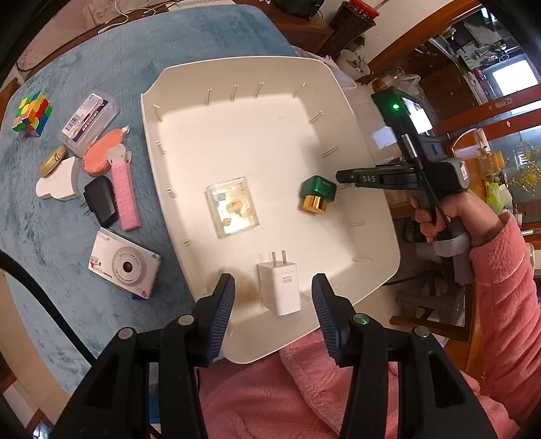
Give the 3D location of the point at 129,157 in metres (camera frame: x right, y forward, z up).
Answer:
(-0.173, 0.209, 0.078)

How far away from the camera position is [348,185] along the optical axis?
0.28 m

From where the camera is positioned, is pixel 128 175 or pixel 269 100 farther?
pixel 269 100

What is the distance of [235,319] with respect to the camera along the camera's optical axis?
23.5cm

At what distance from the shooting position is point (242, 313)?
0.785 ft

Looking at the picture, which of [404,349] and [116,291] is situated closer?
[404,349]

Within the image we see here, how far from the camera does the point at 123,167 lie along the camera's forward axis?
0.19 m

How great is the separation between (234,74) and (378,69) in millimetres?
1620

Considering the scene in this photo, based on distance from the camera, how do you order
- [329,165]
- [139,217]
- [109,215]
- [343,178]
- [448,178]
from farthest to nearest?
1. [329,165]
2. [343,178]
3. [139,217]
4. [109,215]
5. [448,178]

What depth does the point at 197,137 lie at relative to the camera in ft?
0.80

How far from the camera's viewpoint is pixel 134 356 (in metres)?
0.05

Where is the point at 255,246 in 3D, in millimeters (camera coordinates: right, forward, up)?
(-18, 257, -33)

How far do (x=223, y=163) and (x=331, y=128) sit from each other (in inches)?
6.34

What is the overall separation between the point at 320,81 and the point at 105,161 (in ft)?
0.99

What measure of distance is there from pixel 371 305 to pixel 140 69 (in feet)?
4.82

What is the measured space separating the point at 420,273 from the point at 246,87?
1757mm

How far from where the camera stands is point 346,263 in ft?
0.99

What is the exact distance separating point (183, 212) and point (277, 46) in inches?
14.02

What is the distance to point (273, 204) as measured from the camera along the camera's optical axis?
271 mm

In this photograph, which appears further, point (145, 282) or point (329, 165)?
point (329, 165)

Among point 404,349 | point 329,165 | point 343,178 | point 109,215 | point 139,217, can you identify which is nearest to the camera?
point 404,349

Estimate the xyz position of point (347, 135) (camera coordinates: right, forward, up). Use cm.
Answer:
(10.4, 25.7, 11.4)

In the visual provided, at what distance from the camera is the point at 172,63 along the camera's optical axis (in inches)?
9.47
